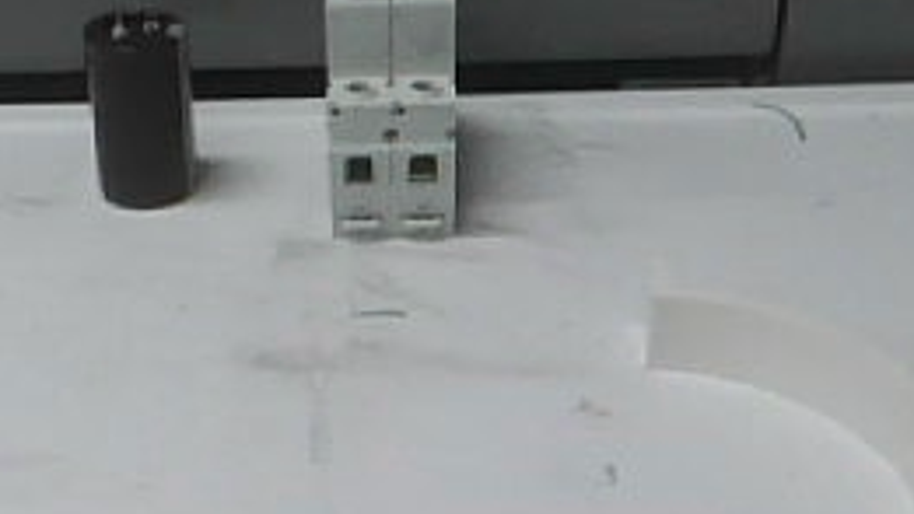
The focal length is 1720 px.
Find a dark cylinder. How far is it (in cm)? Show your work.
Position in the image: (131, 50)
Opposite edges: (133, 11), (148, 209)
Size in the image = √((148 − 133)² + (209 − 11)²) = 199 px
True size ≈ 5.8 cm
Distance from the camera = focal length × true size ÷ size in the image = 1720 × 5.8 ÷ 199 = 50.1 cm
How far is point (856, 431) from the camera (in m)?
0.41
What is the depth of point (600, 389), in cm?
42.5
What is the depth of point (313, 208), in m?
0.51
